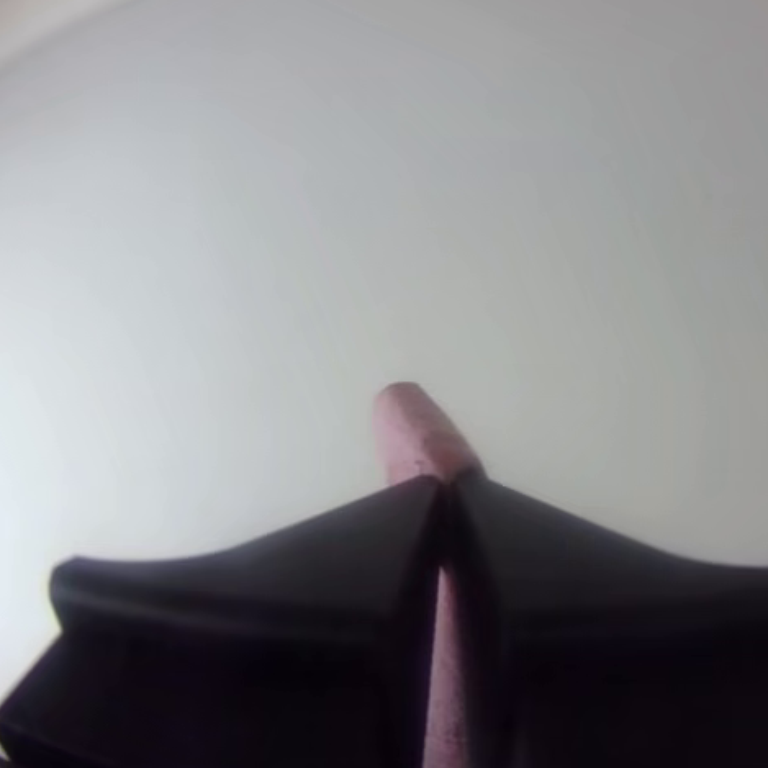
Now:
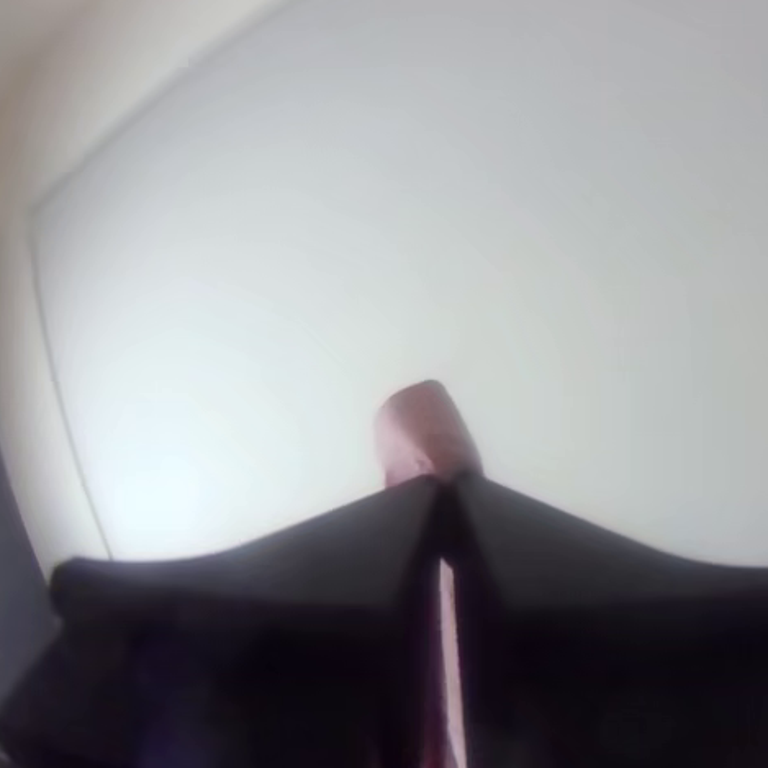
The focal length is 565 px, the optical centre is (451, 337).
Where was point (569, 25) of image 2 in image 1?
[423, 51]
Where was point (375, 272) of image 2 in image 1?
[181, 270]
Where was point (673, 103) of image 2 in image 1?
[510, 139]
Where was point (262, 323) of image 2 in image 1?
[64, 310]
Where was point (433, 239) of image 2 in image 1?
[243, 243]
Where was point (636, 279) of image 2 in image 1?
[442, 307]
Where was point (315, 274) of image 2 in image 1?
[123, 265]
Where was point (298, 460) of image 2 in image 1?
[79, 463]
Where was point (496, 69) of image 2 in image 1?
[342, 83]
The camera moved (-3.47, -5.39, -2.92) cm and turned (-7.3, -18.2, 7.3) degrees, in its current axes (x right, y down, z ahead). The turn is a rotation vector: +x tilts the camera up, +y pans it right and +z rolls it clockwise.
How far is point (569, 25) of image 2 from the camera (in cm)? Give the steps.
Match in image 1: (423, 51)
Lens distortion: too large to triangulate
Depth ≈ 58.8 cm
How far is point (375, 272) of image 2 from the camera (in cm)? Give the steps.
Match in image 1: (181, 270)
Lens distortion: too large to triangulate
Depth ≈ 72.3 cm
